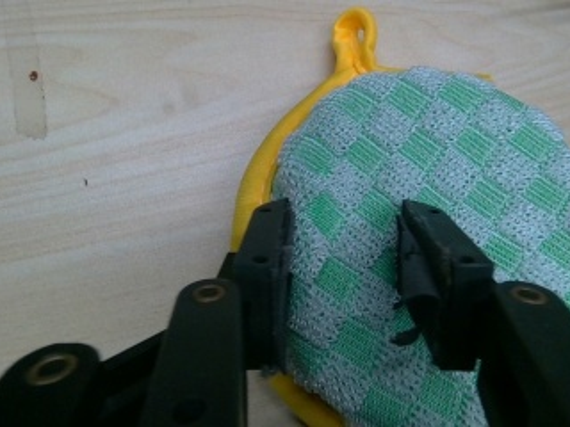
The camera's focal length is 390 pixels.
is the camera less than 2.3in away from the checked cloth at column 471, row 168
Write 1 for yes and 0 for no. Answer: 0
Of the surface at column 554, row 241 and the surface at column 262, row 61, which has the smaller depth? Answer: Of the surface at column 554, row 241 and the surface at column 262, row 61, the camera is closer to the surface at column 554, row 241.
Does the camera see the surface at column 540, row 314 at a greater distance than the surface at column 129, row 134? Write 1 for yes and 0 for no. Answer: 0
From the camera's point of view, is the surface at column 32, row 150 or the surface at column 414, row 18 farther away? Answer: Of the two, the surface at column 414, row 18 and the surface at column 32, row 150, the farther is the surface at column 414, row 18.
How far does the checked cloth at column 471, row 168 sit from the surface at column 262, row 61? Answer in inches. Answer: As the crow flies, the surface at column 262, row 61 to the checked cloth at column 471, row 168 is 3.3in.
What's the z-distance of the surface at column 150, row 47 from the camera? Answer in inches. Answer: Along the camera's viewing axis, the surface at column 150, row 47 is 5.7in out.
